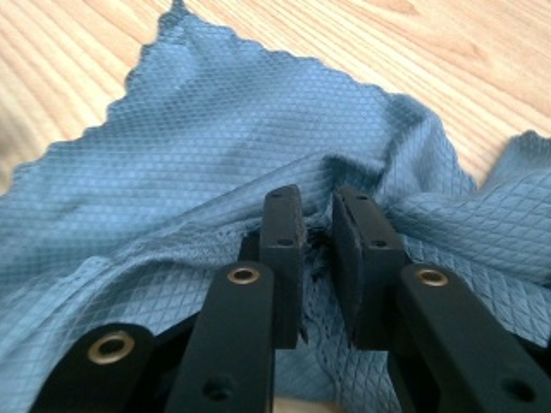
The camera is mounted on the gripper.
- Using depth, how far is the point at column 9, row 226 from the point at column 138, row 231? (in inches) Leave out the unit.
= 1.3
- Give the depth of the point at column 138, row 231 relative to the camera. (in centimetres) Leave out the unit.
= 10.6
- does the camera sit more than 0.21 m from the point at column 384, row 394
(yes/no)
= No.
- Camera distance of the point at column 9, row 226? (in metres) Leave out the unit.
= 0.103
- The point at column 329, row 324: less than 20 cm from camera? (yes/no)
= Yes.
